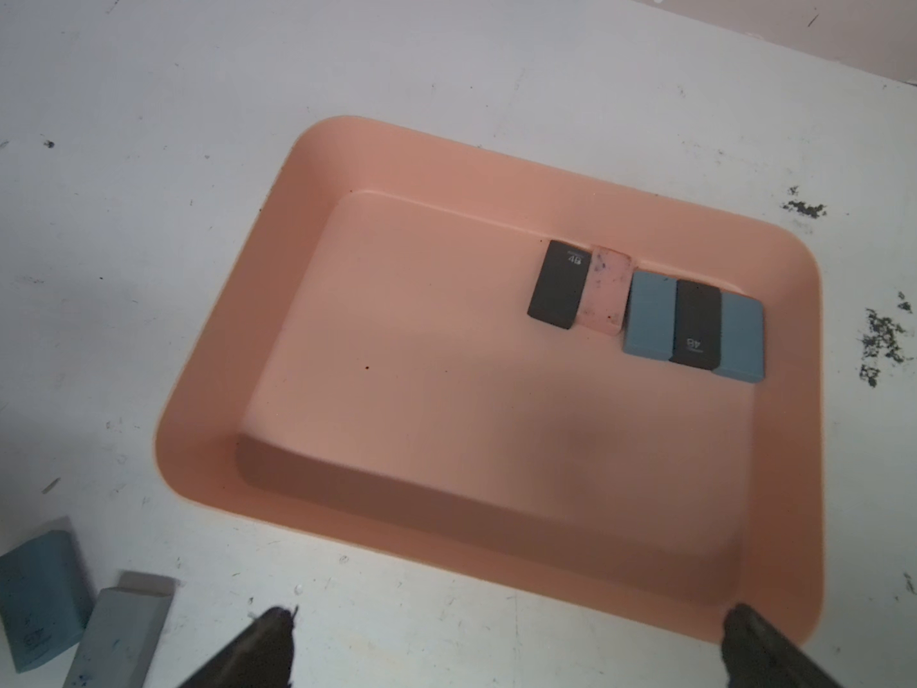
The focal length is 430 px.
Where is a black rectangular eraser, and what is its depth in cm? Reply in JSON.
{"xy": [567, 261], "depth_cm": 24.1}
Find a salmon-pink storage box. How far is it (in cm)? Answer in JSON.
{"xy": [382, 414], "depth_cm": 21.8}
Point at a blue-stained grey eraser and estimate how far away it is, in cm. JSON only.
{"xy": [44, 602], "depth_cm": 17.5}
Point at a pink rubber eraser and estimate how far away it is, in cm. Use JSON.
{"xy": [605, 293], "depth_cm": 23.6}
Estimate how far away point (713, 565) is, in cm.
20.8
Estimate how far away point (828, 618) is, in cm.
20.6
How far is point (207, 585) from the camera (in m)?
0.19
